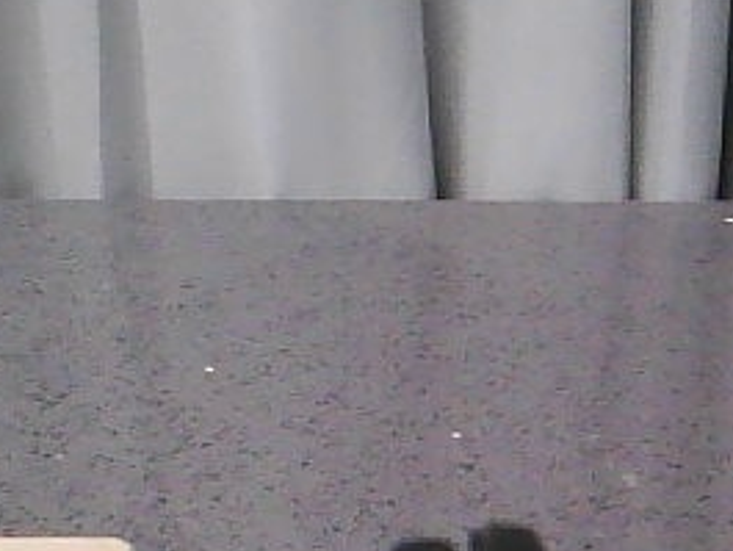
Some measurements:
[INFO] true distance the spot at pixel (717, 413) to the spot at pixel (715, 167): 0.25 meters
[INFO] true distance the spot at pixel (40, 9) to the spot at pixel (34, 369): 0.24 meters
[INFO] true distance the spot at pixel (698, 430) to the spot at pixel (692, 458): 0.02 meters
[INFO] the spot at pixel (698, 430) observed depth: 0.55 meters
[INFO] the spot at pixel (34, 369) depth (from camera): 0.60 meters
